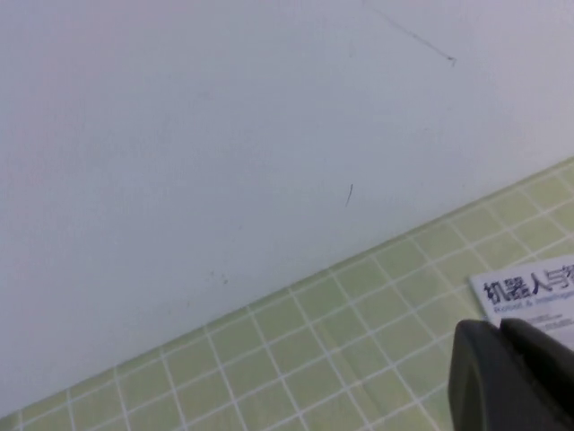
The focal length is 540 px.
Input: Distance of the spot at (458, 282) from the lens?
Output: About 0.585 metres
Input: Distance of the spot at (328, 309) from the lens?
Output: About 0.590 metres
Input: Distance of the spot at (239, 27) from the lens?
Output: About 0.361 metres
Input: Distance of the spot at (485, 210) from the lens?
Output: About 0.656 metres
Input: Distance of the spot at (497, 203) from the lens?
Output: About 0.661 metres
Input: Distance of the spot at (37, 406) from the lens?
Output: About 0.563 metres
